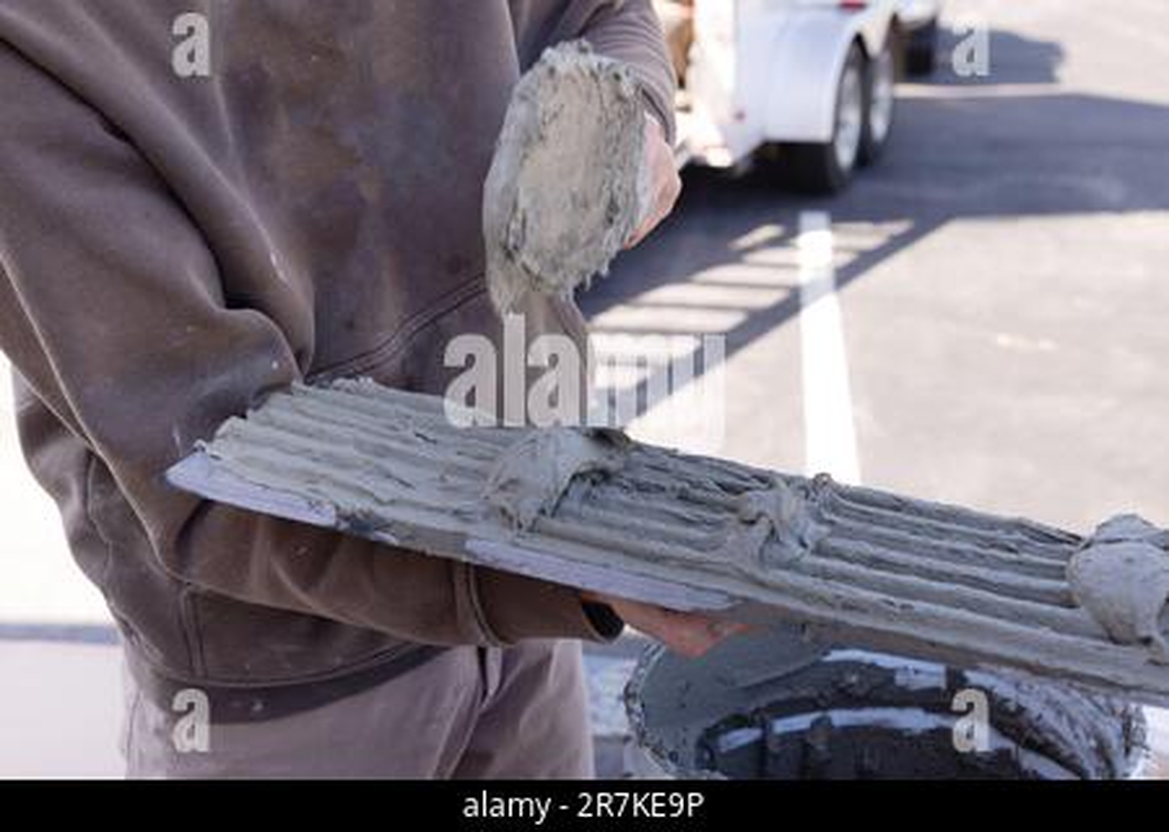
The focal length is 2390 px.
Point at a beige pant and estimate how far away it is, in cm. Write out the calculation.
Location: (398, 726)
Edges: (128, 752), (585, 705)
Span in the image = √((585 − 128)² + (752 − 705)²) = 459 px
Physical span ≈ 36.0 cm
Depth = focal length × physical span ÷ span in the image = 2390 × 36.0 ÷ 459 = 187.5 cm
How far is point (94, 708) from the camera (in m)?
2.70
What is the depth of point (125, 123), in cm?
156.5
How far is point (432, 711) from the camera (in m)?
1.86
